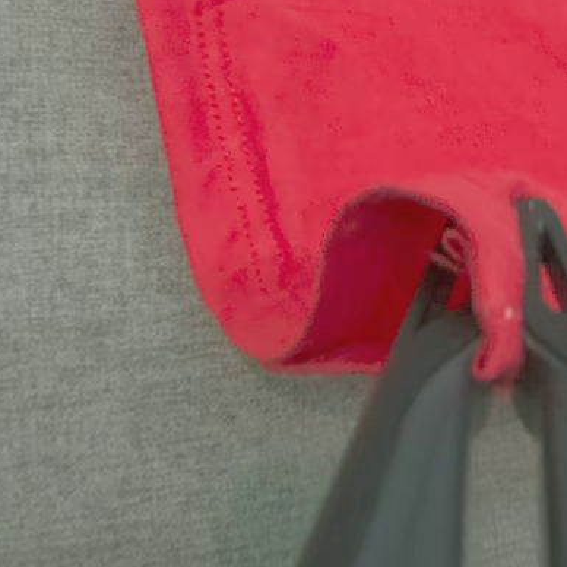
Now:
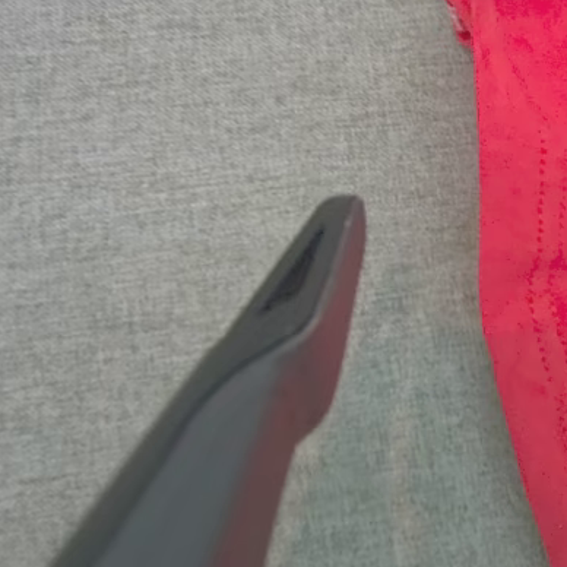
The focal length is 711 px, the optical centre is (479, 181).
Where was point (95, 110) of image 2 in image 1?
out of view
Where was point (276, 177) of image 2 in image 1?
out of view
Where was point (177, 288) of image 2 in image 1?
out of view
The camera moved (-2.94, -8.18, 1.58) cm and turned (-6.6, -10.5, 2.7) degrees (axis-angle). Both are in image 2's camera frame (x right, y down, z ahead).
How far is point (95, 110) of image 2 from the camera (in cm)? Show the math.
Match in image 1: out of view, so can't triangulate
Depth ≈ 16.1 cm
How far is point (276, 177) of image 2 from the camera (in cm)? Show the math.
Match in image 1: out of view, so can't triangulate
Depth ≈ 16.3 cm
